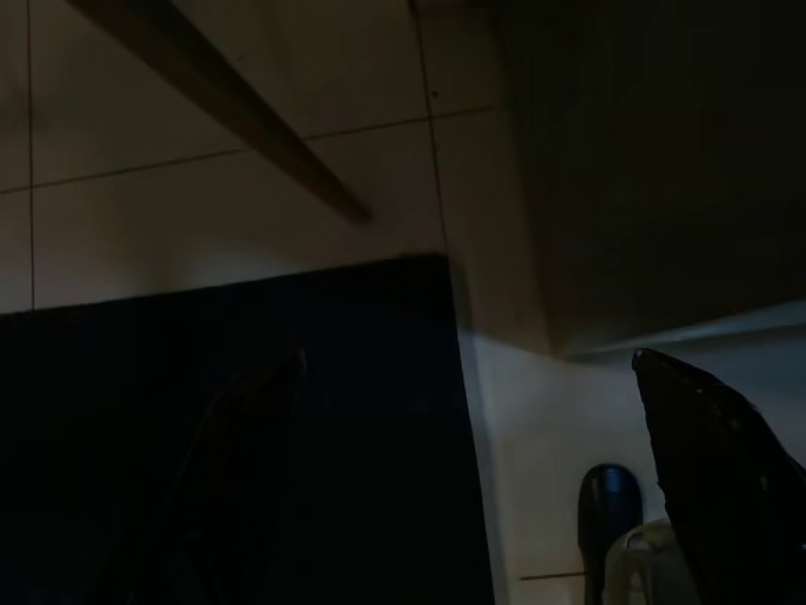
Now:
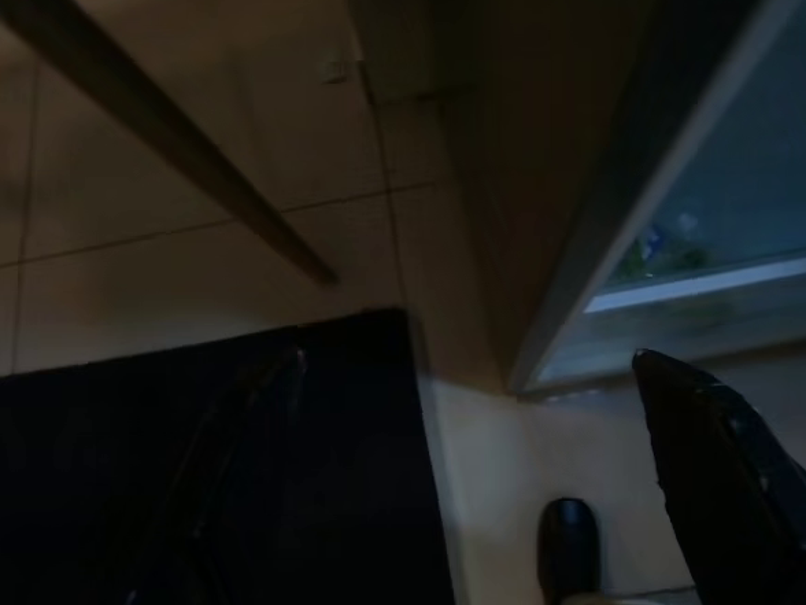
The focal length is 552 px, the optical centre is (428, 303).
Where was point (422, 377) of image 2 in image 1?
[464, 332]
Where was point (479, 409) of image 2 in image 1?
[523, 368]
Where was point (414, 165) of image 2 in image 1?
[460, 87]
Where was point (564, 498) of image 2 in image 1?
[608, 465]
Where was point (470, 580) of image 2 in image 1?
[506, 540]
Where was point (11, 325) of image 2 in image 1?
[27, 257]
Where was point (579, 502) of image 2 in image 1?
[623, 471]
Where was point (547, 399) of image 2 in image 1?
[598, 361]
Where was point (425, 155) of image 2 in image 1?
[473, 75]
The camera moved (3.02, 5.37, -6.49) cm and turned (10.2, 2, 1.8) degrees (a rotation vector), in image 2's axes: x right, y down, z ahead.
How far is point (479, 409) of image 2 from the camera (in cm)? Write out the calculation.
In image 1: (523, 368)
Lens distortion: small
Without the rotation = (523, 368) rotated by (-10.2, -2, -1.8) degrees = (510, 467)
Disparity in y = 467 - 409 = 58 px
Pixels from centre = 467 - 303 = 164 px
Depth = (focal length × move down - pixels from centre × move ahead) / disparity = (552 × 5.37 - 164 × (-6.49)) / 58 = (2964.24 - (-1064.36)) / 58 = 4028.6 / 58 = 69.5 cm
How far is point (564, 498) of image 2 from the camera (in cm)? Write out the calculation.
In image 1: (608, 465)
Lens distortion: small
Without the rotation = (608, 465) rotated by (-10.2, -2, -1.8) degrees = (606, 570)
Disparity in y = 570 - 498 = 72 px
Pixels from centre = 570 - 303 = 267 px
Depth = (focal length × move down - pixels from centre × move ahead) / disparity = (552 × 5.37 - 267 × (-6.49)) / 72 = (2964.24 - (-1732.83)) / 72 = 4697.07 / 72 = 65.2 cm
